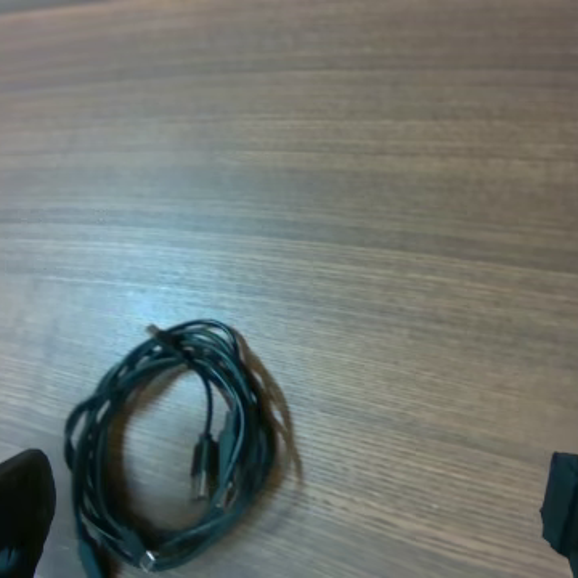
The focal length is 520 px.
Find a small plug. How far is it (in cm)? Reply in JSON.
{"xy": [204, 456], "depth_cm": 27.3}
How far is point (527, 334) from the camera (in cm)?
26.9
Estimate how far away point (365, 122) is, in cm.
34.9
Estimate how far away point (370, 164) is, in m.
0.336
